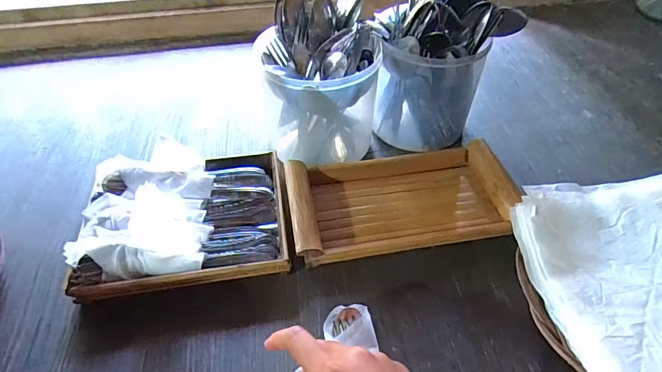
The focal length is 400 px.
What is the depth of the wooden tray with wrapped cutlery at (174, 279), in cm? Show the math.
Endpoints: (66, 273), (292, 239)
True size ≈ 24.3 cm
Apparent size = √((292 − 66)² + (273 − 239)²) = 229 px
Depth = focal length × true size ÷ apparent size = 400 × 24.3 ÷ 229 = 42.4 cm
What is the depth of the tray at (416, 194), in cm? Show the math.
Endpoints: (290, 215), (516, 185)
True size ≈ 25.8 cm
Apparent size = √((516 − 290)² + (215 − 185)²) = 228 px
Depth = focal length × true size ÷ apparent size = 400 × 25.8 ÷ 228 = 45.3 cm
